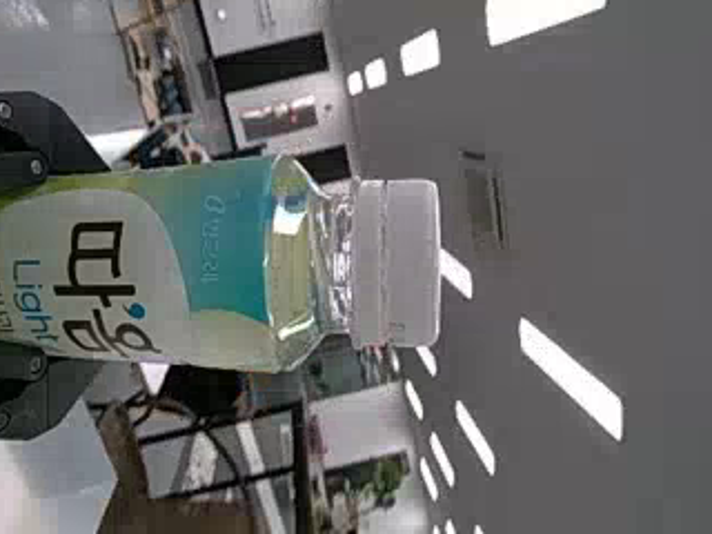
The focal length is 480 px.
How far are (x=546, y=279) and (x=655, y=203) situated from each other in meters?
1.218

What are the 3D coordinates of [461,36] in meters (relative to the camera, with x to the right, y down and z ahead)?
(0.854, -1.887, 3.996)

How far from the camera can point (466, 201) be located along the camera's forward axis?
4.669m

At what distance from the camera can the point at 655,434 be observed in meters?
2.856

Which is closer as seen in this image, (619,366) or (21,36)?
(21,36)

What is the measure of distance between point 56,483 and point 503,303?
4.233 m

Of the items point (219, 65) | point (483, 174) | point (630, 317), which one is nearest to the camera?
point (630, 317)

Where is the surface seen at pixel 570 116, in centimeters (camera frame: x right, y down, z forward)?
(124.1, -87.6, 289.6)

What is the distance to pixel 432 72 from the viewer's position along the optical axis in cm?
478.6

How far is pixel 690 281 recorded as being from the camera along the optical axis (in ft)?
7.751

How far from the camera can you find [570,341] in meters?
3.460

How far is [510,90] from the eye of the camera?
136.76 inches

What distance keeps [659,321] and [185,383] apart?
7.767 feet

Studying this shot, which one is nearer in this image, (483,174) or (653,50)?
(653,50)

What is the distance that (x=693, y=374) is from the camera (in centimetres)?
248.4

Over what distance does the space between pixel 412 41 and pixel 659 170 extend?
351.4 cm

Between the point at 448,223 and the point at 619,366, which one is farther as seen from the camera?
the point at 448,223

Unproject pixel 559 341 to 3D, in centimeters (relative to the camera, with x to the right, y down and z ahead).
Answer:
(146.2, 54.1, 360.9)

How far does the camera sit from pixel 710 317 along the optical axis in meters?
2.307

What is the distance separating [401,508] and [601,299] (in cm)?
670.9

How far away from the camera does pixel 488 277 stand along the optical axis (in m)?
4.543

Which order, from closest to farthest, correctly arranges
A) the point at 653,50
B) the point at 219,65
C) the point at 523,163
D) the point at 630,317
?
the point at 653,50 < the point at 630,317 < the point at 523,163 < the point at 219,65

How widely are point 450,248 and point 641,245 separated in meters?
2.810
